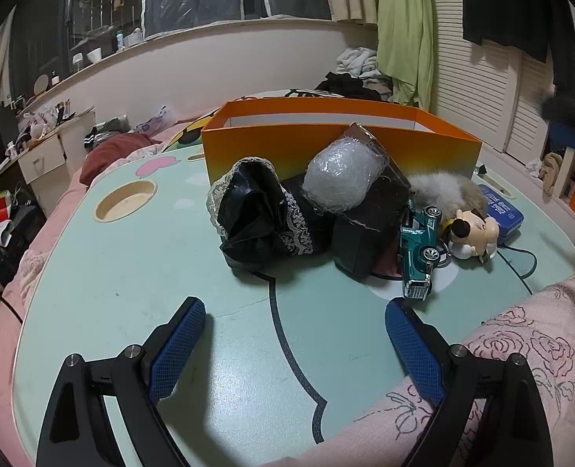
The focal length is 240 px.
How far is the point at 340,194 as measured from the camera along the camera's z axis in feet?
0.358

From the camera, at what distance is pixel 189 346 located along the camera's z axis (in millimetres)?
90

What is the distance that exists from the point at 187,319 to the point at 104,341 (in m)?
0.065

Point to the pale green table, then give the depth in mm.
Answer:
[119,270], 137 mm

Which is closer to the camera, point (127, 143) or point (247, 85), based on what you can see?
point (127, 143)

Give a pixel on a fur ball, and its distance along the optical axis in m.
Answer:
[448, 192], 0.135 m

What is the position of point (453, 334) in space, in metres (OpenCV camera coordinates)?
(0.088, 0.054, 0.099)

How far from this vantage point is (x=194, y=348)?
0.101m

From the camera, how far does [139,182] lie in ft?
0.766

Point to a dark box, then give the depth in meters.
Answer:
(370, 235), 0.109 meters

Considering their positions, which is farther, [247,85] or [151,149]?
[247,85]

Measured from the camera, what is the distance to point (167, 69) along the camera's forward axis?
956mm

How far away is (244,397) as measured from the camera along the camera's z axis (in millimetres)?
84

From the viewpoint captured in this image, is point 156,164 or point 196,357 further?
point 156,164

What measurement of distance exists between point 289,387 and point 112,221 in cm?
20.2

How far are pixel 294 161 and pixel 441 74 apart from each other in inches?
44.85

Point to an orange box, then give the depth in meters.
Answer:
(269, 144), 0.144 meters

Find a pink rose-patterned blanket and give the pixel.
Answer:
[530, 348]

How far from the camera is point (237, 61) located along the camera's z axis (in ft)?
3.415

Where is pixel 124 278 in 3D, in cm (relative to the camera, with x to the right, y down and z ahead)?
(-10.9, 2.9, 13.2)

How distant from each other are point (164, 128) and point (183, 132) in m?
1.035

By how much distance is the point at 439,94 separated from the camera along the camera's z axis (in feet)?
2.690

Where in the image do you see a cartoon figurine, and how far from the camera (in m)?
[474, 231], 0.120 m
